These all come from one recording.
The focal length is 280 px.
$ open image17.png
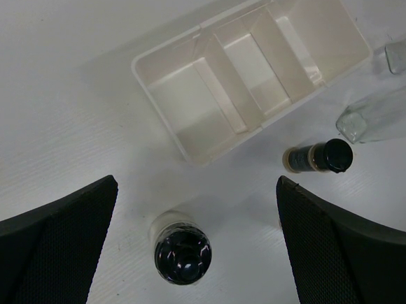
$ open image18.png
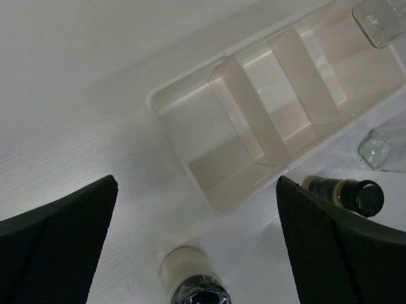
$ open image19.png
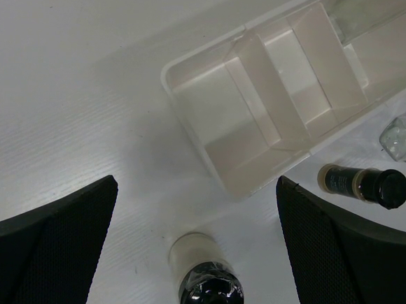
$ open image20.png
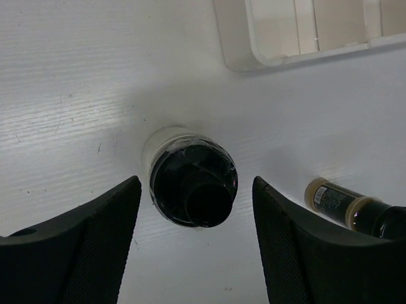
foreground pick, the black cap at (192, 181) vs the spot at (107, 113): The black cap at (192, 181).
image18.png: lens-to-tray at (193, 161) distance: 357 mm.
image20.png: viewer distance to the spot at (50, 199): 255 mm.
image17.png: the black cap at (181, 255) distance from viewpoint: 259 mm.
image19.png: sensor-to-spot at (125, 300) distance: 329 mm.
